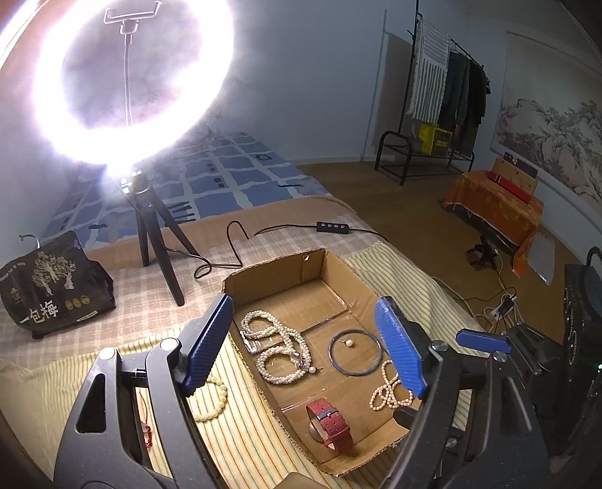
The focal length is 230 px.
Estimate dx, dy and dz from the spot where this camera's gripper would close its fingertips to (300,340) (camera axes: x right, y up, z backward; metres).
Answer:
(0.000, -0.096, -0.144)

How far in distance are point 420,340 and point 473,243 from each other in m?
1.465

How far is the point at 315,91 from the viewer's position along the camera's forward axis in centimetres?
152.0

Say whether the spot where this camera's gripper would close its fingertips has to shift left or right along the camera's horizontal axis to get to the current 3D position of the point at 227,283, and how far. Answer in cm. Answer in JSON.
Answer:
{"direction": "left", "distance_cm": 9.4}

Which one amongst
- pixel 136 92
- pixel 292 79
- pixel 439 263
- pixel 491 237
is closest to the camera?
pixel 136 92

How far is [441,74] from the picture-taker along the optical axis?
1378mm

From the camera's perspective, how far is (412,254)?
1011mm

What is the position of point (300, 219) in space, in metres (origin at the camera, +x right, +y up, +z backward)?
(-0.003, 0.040, -0.526)

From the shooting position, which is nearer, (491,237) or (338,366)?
(338,366)

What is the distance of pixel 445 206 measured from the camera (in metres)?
1.465

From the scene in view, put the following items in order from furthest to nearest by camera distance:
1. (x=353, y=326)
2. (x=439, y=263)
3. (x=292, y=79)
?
(x=292, y=79) → (x=439, y=263) → (x=353, y=326)

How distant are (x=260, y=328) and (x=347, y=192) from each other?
52.86 inches

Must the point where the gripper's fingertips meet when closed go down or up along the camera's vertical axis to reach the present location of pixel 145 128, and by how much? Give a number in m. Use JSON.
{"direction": "up", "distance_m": 0.165}

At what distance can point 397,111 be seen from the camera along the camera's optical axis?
1.941m

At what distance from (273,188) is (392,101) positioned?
190.5cm

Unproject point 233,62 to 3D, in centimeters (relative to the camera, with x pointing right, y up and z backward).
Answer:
(-43.3, 112.5, -113.0)

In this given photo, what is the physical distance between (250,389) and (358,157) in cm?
217.2

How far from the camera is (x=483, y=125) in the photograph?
2.149 metres

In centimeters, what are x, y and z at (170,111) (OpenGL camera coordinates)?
(-15.5, 14.9, -21.4)

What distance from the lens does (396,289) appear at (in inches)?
14.30

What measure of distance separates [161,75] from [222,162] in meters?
0.718

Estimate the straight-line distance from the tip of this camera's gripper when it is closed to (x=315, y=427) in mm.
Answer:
172

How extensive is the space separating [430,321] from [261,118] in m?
1.591

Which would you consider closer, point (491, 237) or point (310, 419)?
point (310, 419)

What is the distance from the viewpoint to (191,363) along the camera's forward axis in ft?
0.219

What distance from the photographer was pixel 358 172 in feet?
6.059
